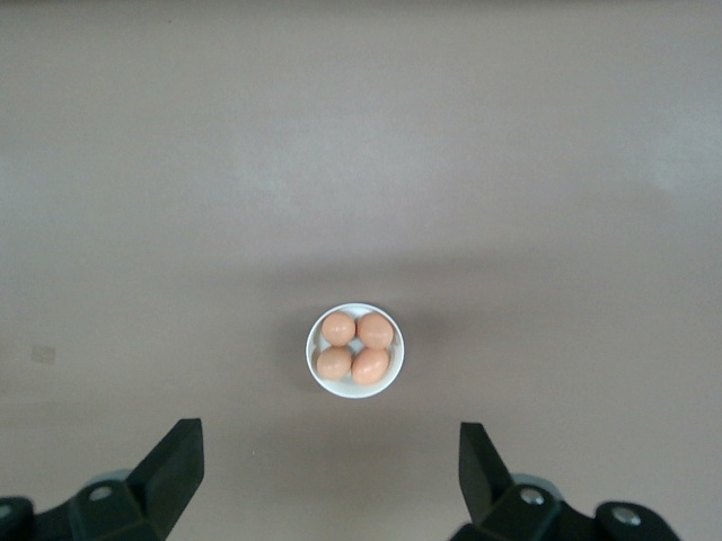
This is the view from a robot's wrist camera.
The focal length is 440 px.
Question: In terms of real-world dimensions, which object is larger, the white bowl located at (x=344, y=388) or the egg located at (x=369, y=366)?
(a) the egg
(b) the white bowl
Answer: (b) the white bowl

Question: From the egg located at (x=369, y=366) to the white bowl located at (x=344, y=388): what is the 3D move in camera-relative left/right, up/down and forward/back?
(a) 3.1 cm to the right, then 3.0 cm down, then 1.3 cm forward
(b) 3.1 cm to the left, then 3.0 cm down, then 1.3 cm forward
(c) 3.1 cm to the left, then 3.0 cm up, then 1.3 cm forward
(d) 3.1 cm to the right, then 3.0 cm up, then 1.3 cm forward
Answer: (b) 3.1 cm to the left, then 3.0 cm down, then 1.3 cm forward

